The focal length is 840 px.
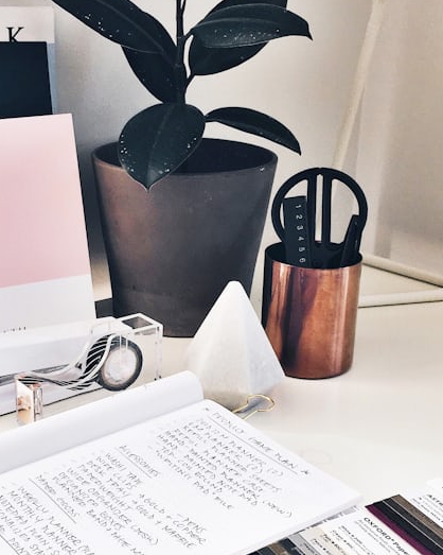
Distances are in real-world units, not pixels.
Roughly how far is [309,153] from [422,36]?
0.76ft

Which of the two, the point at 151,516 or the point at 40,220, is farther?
the point at 40,220

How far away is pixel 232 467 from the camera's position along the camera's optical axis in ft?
2.19

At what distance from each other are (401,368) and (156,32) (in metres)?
0.45

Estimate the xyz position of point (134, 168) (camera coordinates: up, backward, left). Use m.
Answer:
(0.10, -0.78, 0.08)

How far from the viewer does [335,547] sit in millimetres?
555

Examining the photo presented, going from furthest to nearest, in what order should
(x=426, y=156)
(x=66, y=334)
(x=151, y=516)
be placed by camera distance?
(x=426, y=156), (x=66, y=334), (x=151, y=516)

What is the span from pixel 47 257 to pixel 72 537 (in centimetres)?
43

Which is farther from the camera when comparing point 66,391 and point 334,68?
point 334,68

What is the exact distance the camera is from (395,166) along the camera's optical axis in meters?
1.35

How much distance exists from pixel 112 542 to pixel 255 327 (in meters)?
0.31

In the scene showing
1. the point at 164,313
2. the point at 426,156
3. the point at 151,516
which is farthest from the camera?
the point at 426,156

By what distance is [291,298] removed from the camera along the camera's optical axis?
89cm

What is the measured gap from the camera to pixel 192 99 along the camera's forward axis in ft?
3.74

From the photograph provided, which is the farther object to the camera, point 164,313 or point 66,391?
point 164,313

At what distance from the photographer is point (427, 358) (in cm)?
98

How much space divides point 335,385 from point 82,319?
30 cm

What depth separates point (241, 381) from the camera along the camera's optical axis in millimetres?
809

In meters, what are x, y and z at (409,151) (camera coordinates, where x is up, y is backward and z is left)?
(0.19, -1.33, -0.29)

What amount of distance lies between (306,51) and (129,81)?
0.32 meters

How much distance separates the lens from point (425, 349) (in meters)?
1.00

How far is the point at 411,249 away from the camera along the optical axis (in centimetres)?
135

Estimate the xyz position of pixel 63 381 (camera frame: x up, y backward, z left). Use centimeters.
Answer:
(-10, -80, 15)
